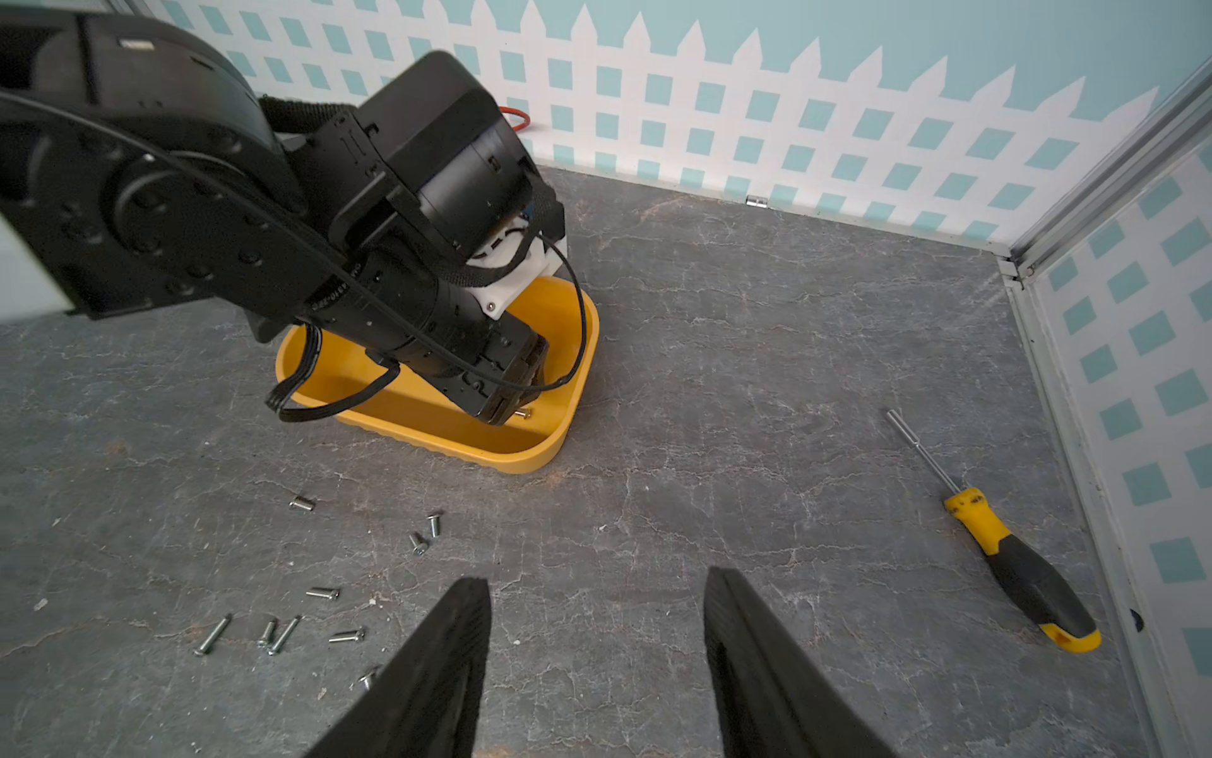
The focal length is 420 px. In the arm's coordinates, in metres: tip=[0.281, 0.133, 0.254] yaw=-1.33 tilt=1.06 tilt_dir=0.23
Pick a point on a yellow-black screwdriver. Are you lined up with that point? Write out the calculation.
Yellow-black screwdriver: pixel (1009, 558)
Going straight down, the gripper lands at: (591, 654)
Offset right in the image ≈ 0.310 m
Offset up in the image ≈ 0.059 m
Image right, in the arm's axes = (cos(yaw), sin(yaw)) = (cos(-1.33), sin(-1.33)) = (0.238, -0.971)
Image up, in the arm's axes = (-sin(yaw), cos(yaw)) = (0.971, 0.238)
Move = offset right × image right + offset up × image up = 0.310 × (0.238, -0.971) + 0.059 × (0.971, 0.238) = (0.131, -0.287) m
New position = tip + move = (0.281, 0.133) + (0.131, -0.287) = (0.412, -0.154) m
Distance to move = √(0.131² + (-0.287)²) = 0.315 m
Lined up (within 0.02 m)? 0.315 ≥ 0.02, so no
